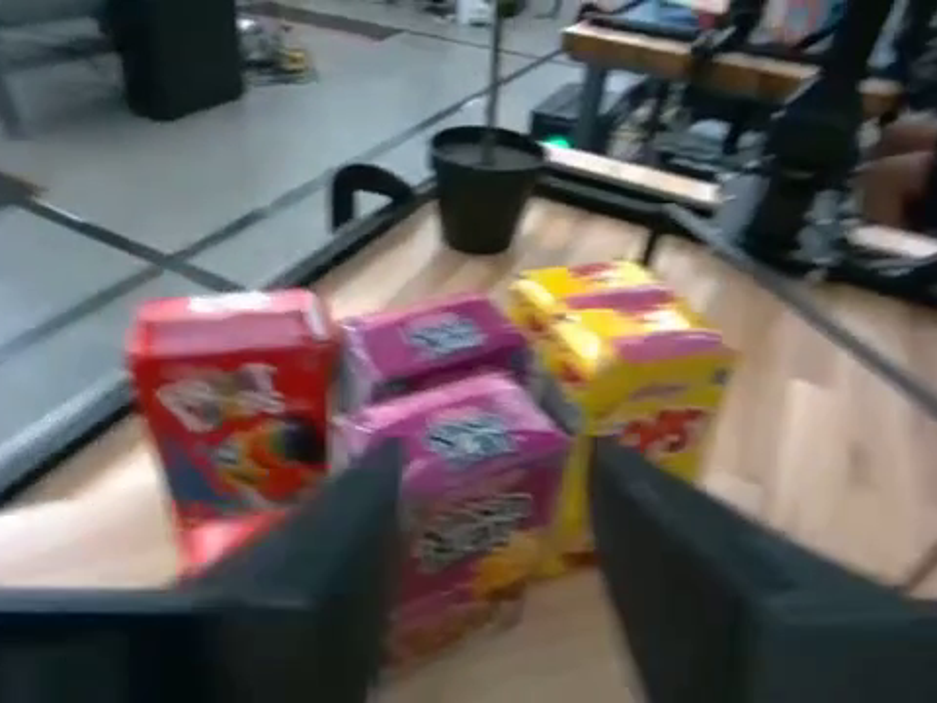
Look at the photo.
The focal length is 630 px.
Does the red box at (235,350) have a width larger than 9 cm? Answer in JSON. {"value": false}
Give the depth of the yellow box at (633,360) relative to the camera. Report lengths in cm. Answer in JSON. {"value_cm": 25.0}
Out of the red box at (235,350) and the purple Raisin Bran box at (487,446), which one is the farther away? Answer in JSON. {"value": "red box"}
